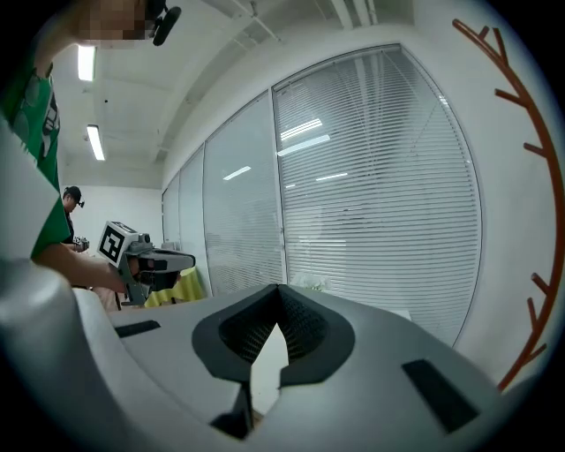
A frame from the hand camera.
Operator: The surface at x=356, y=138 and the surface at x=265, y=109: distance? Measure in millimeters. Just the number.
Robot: 783
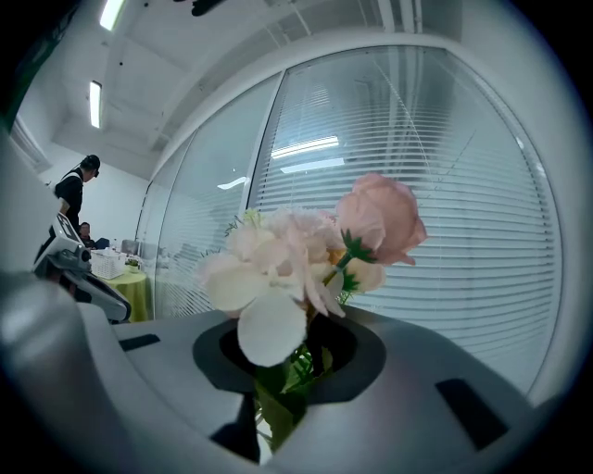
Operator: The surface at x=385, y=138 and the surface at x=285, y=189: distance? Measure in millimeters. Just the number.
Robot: 339
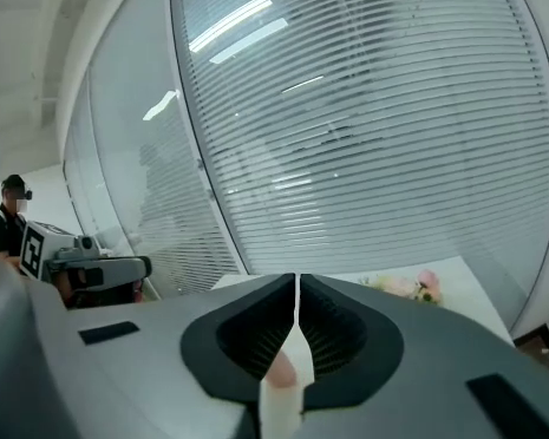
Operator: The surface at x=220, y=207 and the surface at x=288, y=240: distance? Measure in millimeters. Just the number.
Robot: 253
